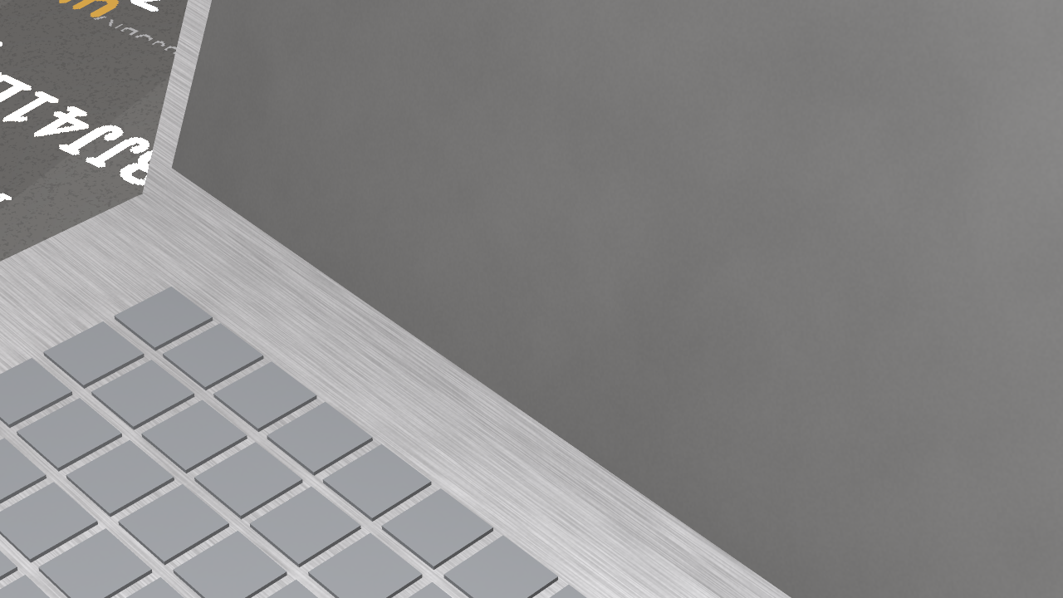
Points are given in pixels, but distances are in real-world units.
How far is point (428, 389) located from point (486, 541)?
0.161ft

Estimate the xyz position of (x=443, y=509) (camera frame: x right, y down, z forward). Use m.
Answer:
(-0.018, 0.043, 0.425)

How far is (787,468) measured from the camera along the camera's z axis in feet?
1.288

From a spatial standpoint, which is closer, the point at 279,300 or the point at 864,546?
the point at 864,546

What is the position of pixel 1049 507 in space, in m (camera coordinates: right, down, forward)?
(0.089, 0.036, 0.356)

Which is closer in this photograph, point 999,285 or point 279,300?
point 999,285

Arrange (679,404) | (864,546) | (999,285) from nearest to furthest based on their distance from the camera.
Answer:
(999,285) < (864,546) < (679,404)

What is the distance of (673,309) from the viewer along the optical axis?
0.408 m

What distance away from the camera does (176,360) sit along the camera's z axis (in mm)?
463

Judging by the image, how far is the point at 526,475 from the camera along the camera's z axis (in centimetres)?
43.5

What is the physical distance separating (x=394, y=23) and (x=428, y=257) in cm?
5.2

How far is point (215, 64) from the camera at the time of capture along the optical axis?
1.626 ft

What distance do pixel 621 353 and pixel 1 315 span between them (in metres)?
0.153

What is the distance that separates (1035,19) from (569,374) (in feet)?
0.413

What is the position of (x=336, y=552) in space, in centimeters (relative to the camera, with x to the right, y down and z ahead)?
(-3.9, 5.1, 41.7)

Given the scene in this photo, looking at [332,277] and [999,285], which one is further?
[332,277]

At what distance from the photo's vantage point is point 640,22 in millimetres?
408

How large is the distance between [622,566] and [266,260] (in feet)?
0.417

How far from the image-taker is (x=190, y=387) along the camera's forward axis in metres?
0.458

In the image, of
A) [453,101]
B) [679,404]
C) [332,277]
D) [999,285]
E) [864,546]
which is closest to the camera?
[999,285]

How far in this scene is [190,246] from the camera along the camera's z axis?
1.637ft

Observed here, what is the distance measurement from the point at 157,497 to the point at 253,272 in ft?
0.256

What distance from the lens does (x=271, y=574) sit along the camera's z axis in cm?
41.1
